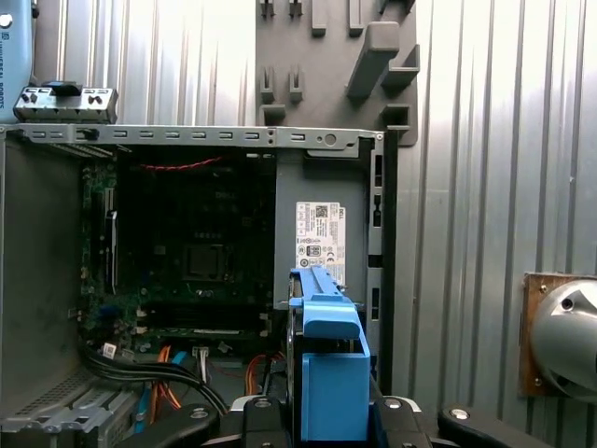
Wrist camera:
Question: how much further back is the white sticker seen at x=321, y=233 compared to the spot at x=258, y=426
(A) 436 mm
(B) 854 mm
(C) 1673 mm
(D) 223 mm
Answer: (D) 223 mm

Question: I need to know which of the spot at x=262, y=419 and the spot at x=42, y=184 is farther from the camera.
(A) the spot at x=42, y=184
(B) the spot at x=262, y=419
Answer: (A) the spot at x=42, y=184

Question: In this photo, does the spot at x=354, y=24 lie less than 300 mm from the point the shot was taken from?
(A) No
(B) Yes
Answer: (A) No

